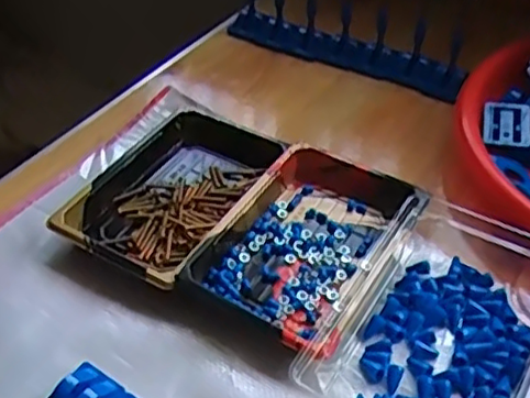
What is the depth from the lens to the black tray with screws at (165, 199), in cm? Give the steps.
Edges: (47, 223), (286, 146)
Actual size across the line of sight ≈ 18.5 cm
Size in pixels = √((286 - 47)² + (223 - 146)²) = 251 px
Focal length ≈ 690 px
Distance = focal length × actual size / size in pixels = 690 × 18.5 / 251 = 50.9 cm
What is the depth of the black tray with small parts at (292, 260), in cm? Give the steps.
Edges: (393, 176), (282, 341)
Actual size across the line of sight ≈ 13.4 cm
Size in pixels = √((393 - 282)² + (341 - 176)²) = 199 px
Distance = focal length × actual size / size in pixels = 690 × 13.4 / 199 = 46.5 cm
